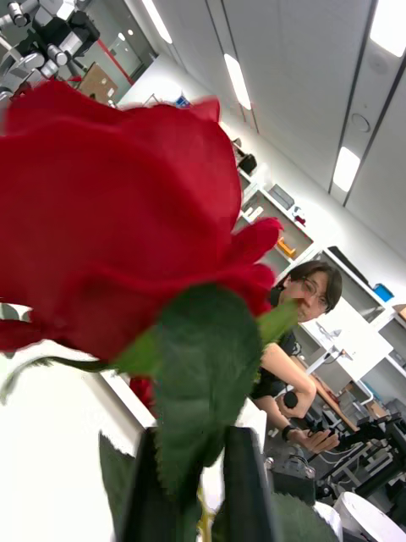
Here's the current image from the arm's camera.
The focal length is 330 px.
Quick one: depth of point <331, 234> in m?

5.00 meters

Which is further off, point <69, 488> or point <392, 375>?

Point <392, 375>

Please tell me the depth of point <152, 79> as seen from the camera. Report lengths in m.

5.55 meters

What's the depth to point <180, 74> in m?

5.59 meters

